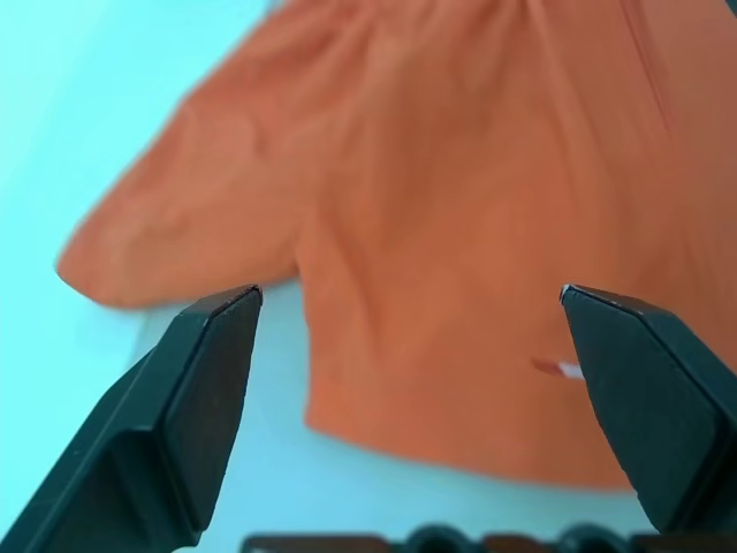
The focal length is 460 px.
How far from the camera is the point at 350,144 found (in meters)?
0.308

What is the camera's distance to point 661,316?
0.077 meters

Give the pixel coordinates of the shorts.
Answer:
(460, 232)

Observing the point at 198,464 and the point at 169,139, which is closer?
the point at 198,464

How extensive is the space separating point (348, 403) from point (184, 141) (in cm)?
30.7

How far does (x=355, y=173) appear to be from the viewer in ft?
0.972

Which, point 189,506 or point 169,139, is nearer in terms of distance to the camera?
point 189,506

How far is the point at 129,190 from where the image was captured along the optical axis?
0.408 metres

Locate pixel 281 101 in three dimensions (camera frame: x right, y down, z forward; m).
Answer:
(-0.074, -0.152, 0.387)

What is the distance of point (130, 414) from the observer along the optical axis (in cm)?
6.0

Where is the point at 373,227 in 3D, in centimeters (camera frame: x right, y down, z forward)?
(0.3, -3.0, 27.0)

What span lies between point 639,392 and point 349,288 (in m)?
0.188

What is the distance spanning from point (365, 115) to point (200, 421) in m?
0.281

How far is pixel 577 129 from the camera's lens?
0.240 m

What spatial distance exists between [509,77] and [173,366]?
0.272m

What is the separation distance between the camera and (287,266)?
300mm

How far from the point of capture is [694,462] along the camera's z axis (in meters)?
0.063

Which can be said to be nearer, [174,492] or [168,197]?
[174,492]
